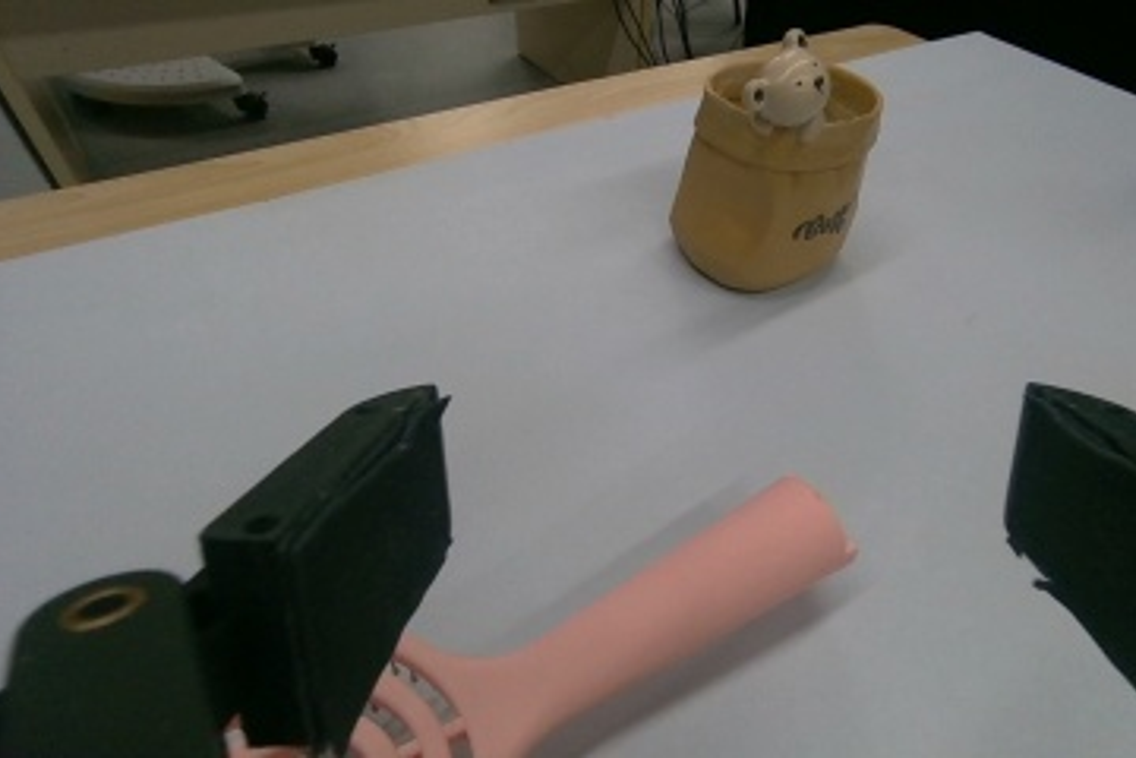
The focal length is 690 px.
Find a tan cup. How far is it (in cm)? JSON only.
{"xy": [771, 187], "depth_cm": 27.3}
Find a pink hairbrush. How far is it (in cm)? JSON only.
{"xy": [471, 705], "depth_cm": 15.0}
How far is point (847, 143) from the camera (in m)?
0.272
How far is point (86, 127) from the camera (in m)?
1.530
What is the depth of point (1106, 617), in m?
0.077
